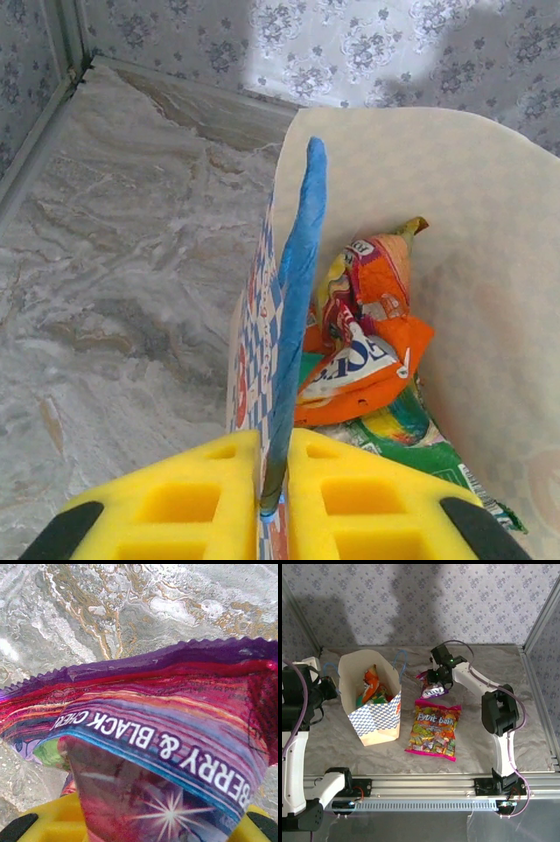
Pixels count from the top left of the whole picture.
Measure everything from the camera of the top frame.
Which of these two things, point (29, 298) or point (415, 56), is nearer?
point (29, 298)

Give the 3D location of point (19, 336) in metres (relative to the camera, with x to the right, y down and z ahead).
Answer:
(-0.240, 0.052, 0.409)

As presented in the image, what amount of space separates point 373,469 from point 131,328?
399mm

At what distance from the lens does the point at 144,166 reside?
526mm

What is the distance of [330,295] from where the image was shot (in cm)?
32.7

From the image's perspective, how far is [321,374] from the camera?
1.046 ft

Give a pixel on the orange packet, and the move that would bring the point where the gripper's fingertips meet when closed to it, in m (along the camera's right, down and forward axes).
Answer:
[374, 351], offset (0.062, 0.010, 0.196)

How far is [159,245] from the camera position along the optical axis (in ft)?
1.586

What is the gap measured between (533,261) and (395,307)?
91 mm

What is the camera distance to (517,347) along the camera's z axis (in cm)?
30.7

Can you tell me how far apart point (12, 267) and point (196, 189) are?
210mm

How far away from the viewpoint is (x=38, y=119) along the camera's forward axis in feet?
1.893

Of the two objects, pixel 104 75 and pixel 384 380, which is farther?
pixel 104 75

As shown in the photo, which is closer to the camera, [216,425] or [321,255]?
[321,255]

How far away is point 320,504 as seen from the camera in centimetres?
6.2

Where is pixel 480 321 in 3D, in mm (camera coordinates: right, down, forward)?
(144, 30, 334)

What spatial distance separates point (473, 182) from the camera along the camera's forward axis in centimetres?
28.5

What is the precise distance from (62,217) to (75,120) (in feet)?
0.456
